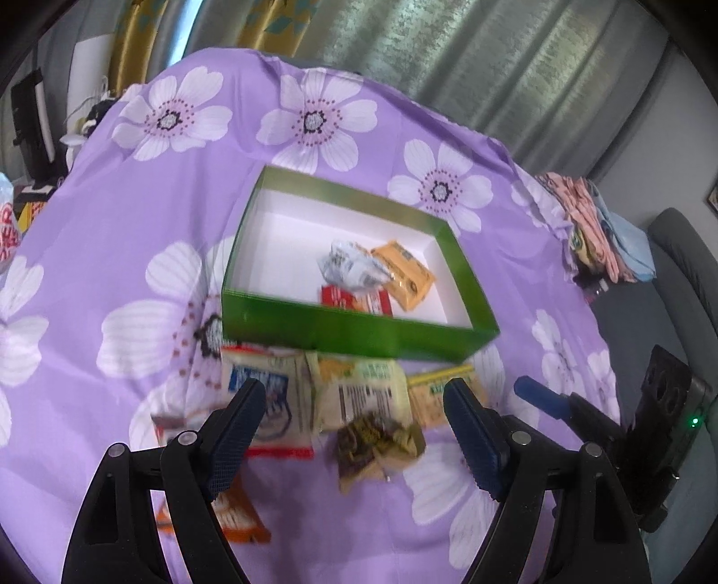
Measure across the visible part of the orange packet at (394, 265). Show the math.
True span ≈ 8.7 cm
Edge pixels: (376, 246), (424, 298)
Apparent span = √((424 - 376)² + (298 - 246)²) = 71 px
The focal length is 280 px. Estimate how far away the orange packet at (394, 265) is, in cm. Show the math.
Distance from the camera = focal length · true span / apparent span = 280 · 8.7 / 71 = 34.3 cm
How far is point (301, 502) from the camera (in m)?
0.160
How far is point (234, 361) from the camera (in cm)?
19.9
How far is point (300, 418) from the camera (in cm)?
19.3
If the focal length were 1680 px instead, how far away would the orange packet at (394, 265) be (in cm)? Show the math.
Distance from the camera = focal length · true span / apparent span = 1680 · 8.7 / 71 = 205.9 cm
